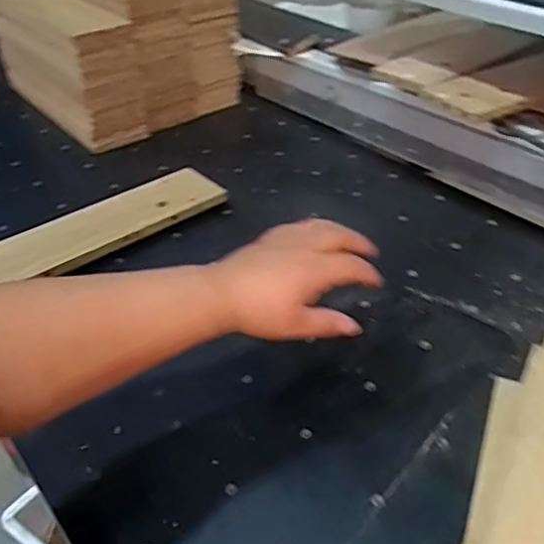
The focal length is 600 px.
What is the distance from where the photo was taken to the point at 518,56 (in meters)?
0.75

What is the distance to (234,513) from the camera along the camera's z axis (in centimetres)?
44.8

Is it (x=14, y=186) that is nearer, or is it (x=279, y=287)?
(x=279, y=287)

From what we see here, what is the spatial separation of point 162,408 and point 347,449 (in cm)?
16.8

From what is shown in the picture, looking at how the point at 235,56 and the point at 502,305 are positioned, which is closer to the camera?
the point at 502,305

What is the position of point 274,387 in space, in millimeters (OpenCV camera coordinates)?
(3, 104, 537)

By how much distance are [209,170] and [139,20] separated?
0.869 feet

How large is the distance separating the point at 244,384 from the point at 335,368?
8.4cm

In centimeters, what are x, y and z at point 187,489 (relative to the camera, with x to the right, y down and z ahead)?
(-6.5, 16.9, 47.0)

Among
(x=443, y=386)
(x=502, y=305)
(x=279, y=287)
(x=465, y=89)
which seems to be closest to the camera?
(x=279, y=287)

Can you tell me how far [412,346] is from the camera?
57.3 cm

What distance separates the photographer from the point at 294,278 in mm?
454

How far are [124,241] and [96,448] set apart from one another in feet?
0.97

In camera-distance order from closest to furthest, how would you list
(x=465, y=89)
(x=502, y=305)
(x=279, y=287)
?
(x=279, y=287), (x=502, y=305), (x=465, y=89)

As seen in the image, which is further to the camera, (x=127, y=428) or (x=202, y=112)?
(x=202, y=112)

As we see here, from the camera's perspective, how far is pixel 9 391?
1.256ft

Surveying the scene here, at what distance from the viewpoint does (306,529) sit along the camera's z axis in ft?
1.42

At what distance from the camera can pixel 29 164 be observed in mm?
981

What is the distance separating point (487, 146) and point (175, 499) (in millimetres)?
531

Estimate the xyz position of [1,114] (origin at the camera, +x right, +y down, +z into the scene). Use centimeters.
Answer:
(-48.4, -28.3, 113.1)

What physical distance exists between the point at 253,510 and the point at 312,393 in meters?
0.12

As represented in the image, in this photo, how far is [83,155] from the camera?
995 millimetres

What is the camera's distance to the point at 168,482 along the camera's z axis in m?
0.48
